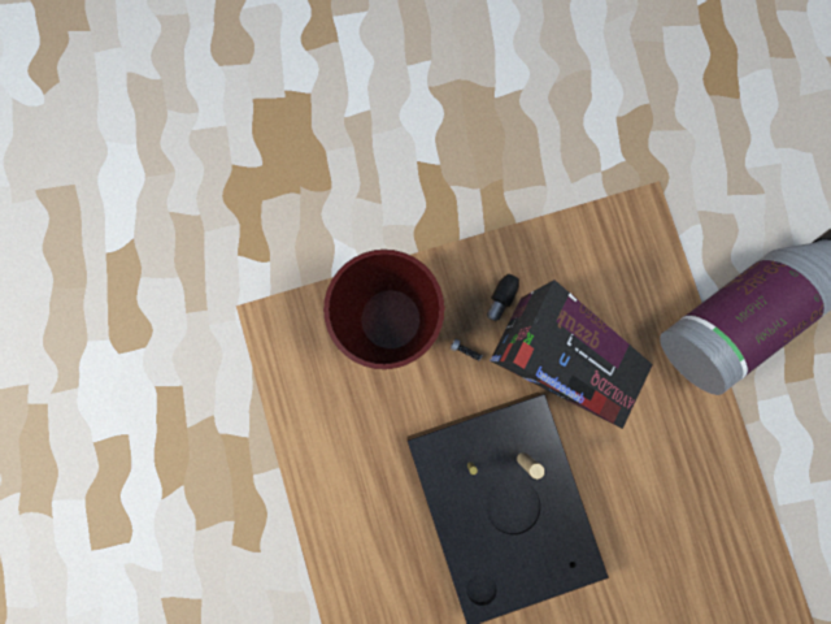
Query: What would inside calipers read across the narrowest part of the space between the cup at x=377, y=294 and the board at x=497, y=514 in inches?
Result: 2.3 inches
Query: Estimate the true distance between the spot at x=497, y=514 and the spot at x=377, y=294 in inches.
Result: 6.9 inches
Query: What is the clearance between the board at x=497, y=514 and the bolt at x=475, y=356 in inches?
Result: 1.4 inches
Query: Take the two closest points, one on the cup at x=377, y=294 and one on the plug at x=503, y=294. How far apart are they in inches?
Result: 1.8 inches
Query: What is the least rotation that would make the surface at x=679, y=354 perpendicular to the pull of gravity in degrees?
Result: 90°
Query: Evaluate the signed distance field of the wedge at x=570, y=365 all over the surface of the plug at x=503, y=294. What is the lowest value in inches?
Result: 0.2 inches
